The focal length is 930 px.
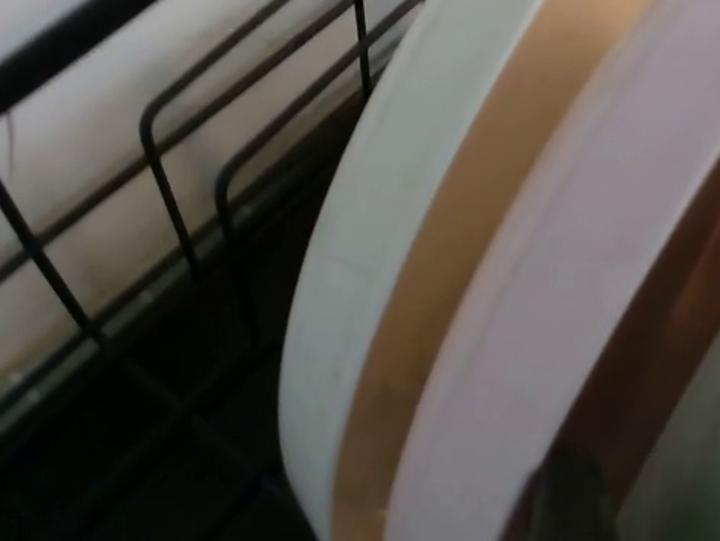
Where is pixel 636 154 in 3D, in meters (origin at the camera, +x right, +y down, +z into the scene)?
(0.030, -0.013, 0.100)

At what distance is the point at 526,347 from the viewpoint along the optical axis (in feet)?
0.337

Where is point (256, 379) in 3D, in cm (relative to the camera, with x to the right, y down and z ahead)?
(-3.5, 3.7, 31.8)

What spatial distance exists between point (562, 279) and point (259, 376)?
0.227 m

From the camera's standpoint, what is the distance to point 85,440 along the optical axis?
0.311m

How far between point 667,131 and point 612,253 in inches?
0.57

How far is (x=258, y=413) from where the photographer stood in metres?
0.312

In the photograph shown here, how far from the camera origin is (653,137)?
0.099m

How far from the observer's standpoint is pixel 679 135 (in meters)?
0.098

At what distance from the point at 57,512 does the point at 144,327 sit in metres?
0.066

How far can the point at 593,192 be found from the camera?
0.101m

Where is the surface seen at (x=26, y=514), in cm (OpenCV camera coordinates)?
(-10.3, 7.6, 29.8)

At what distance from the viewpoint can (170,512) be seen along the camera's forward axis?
0.981 feet

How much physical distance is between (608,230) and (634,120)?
0.013m

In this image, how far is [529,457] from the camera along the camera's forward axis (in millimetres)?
102

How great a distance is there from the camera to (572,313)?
10.0 cm
